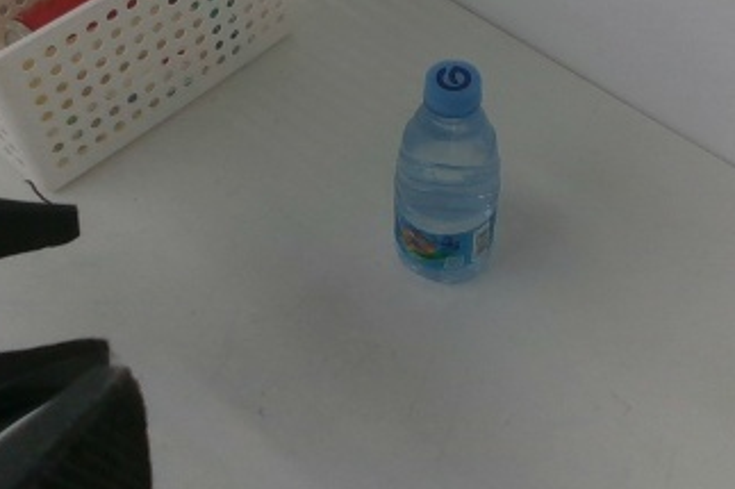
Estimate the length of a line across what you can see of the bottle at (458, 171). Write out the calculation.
True span ≈ 6.0 cm
Edges: (397, 171), (499, 171)
Apparent span = 499 − 397 = 102 px
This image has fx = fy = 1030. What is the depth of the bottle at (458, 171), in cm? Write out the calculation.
Depth = focal length × true span / apparent span = 1030 × 6.0 / 102 = 60.6 cm
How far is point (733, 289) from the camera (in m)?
0.669
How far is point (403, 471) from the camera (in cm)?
58.4
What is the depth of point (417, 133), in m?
0.583
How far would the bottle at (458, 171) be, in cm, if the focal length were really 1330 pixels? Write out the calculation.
Depth = focal length × true span / apparent span = 1330 × 6.0 / 102 = 78.2 cm
